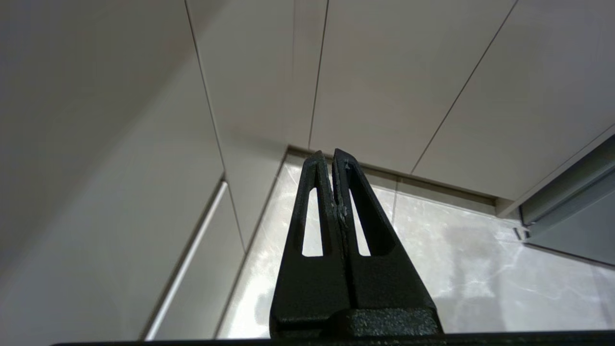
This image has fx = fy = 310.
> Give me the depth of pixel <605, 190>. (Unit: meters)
0.71 meters.
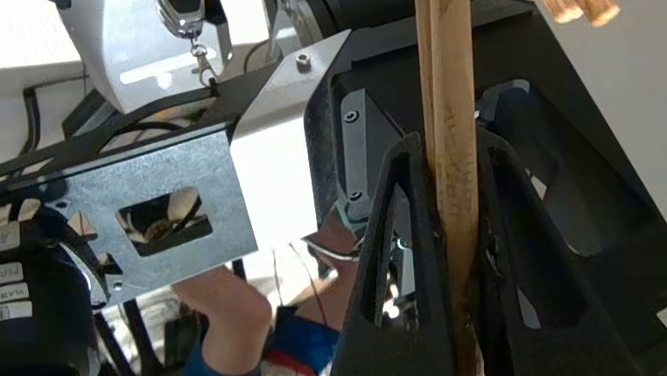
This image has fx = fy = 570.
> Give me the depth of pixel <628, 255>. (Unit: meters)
0.29 meters.
